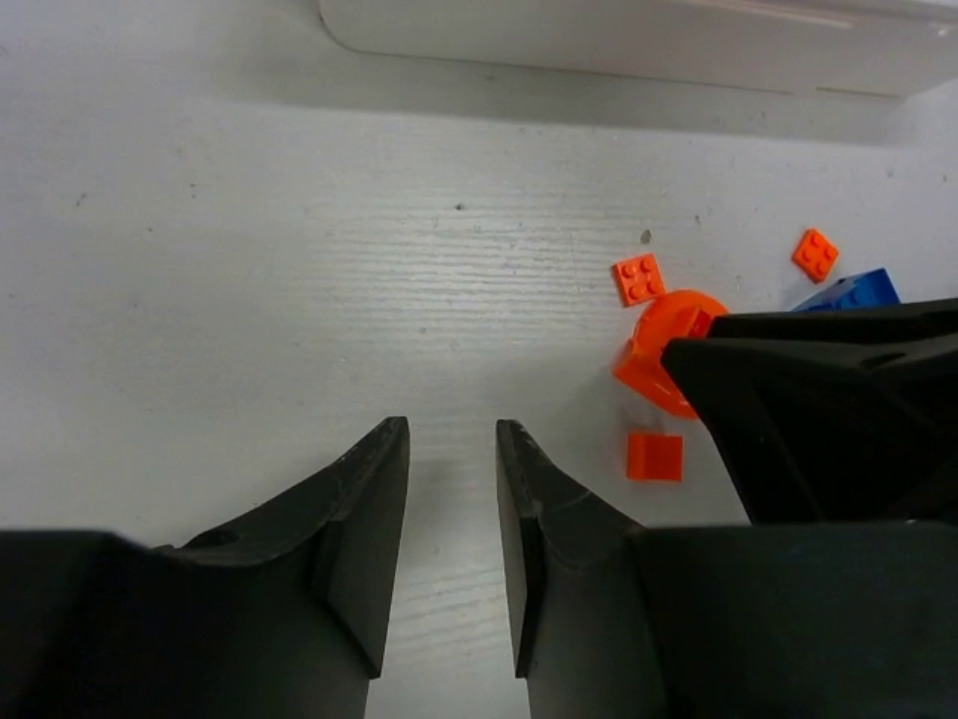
[request] Would turning the camera right reduce the error in centring the orange brick at (653, 453)?
[reply] Yes
[request] To make more packing room between the gripper and the orange brick at (653, 453), which direction should the orange brick at (653, 453) be pushed, as seen from the camera, right or left?
[reply] Right
